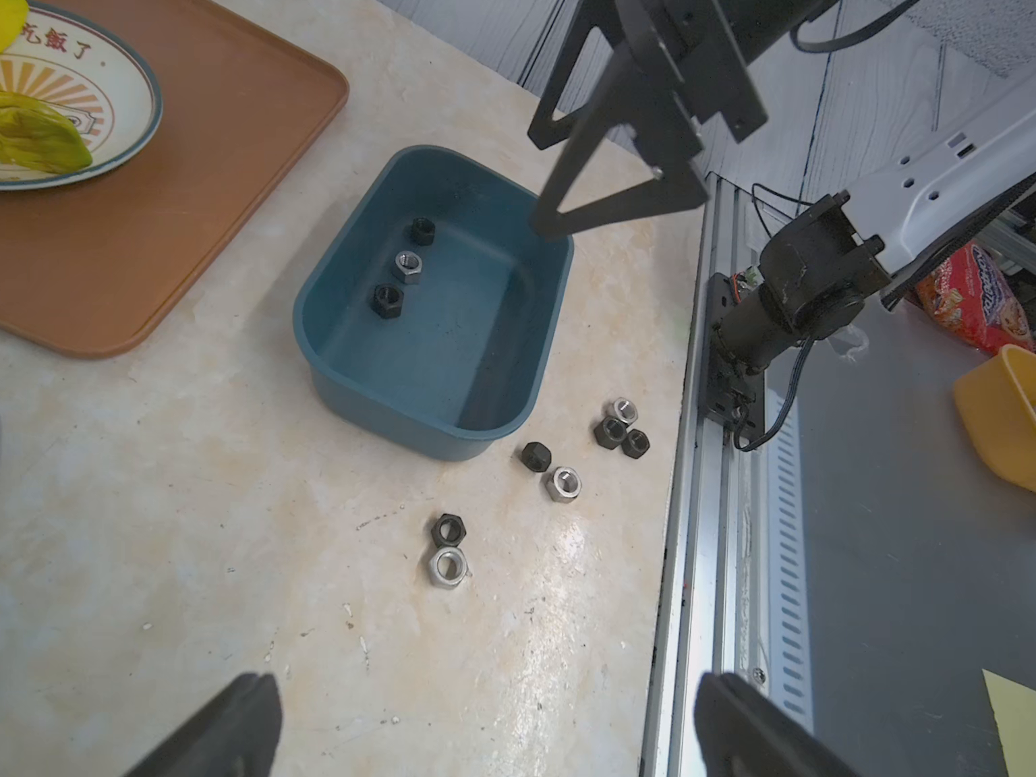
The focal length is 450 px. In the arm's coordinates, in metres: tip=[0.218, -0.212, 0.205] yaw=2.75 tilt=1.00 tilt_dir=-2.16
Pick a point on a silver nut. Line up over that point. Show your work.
Silver nut: pixel (447, 566)
Going straight down, the gripper lands at: (378, 692)
Gap right in the image ~ 0.039 m
Gap up in the image ~ 0.068 m
Image right, in the arm's axes = (cos(yaw), sin(yaw)) = (cos(2.75), sin(2.75)) = (-0.924, 0.382)
Image up, in the arm's axes = (-sin(yaw), cos(yaw)) = (-0.382, -0.924)
Move = gap right * image right + gap up * image up = 0.039 * (-0.924, 0.382) + 0.068 * (-0.382, -0.924) = (-0.062, -0.048) m
New position = tip + move = (0.218, -0.212) + (-0.062, -0.048) = (0.156, -0.260) m
Distance to move = sqrt((-0.062)**2 + (-0.048)**2) = 0.078 m
Lined up already (within 0.02 m)? 0.078 >= 0.02, so no
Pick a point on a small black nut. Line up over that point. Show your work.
Small black nut: pixel (609, 431)
Going straight down, the gripper lands at: (378, 692)
Gap right in the image ~ 0.179 m
Gap up in the image ~ 0.182 m
Image right, in the arm's axes = (cos(yaw), sin(yaw)) = (cos(2.75), sin(2.75)) = (-0.924, 0.382)
Image up, in the arm's axes = (-sin(yaw), cos(yaw)) = (-0.382, -0.924)
Move = gap right * image right + gap up * image up = 0.179 * (-0.924, 0.382) + 0.182 * (-0.382, -0.924) = (-0.235, -0.100) m
New position = tip + move = (0.218, -0.212) + (-0.235, -0.100) = (-0.017, -0.312) m
Distance to move = sqrt((-0.235)**2 + (-0.100)**2) = 0.255 m
Lined up already (within 0.02 m)? 0.255 >= 0.02, so no
